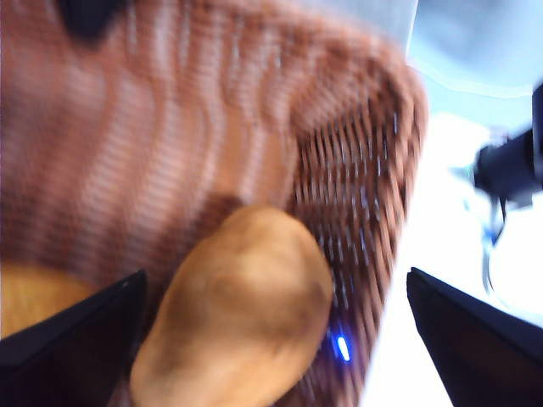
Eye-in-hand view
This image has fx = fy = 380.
**Question:** I'm trying to figure out if the point at <433, 294> or the large tan-orange potato located at <242, 315> is closer to the camera. Which?
**Answer:** The point at <433, 294> is closest.

**Question:** please estimate depth for the point at <113, 238>
I need it in cm.
**Answer:** Close to 20.3 cm.

**Question:** Work out how far the point at <38, 315> is from the camera's viewpoint. I need it in cm.
**Answer:** It's roughly 16.9 cm from the lens.

**Question:** Estimate the distance that separates the point at <38, 315> and the large tan-orange potato located at <242, 315>. I need it in cm.
**Answer:** It comes to 9.5 cm.

**Question:** which is nearer, the point at <288, 25> or the point at <489, 29>
**Answer:** The point at <288, 25> is nearer the lens.

**Question:** The point at <173, 288> vs the point at <349, 70>: is the first one nearer the camera? Yes or no?
**Answer:** yes

**Question:** What is the direct line distance between the point at <349, 70> and the point at <173, 288>? I need it in cm.
**Answer:** I get 14.1 cm.

**Question:** Compute the norm of the vector from the point at <288, 25> to the point at <433, 294>. I need it in cm.
**Answer:** Looks like 14.6 cm.

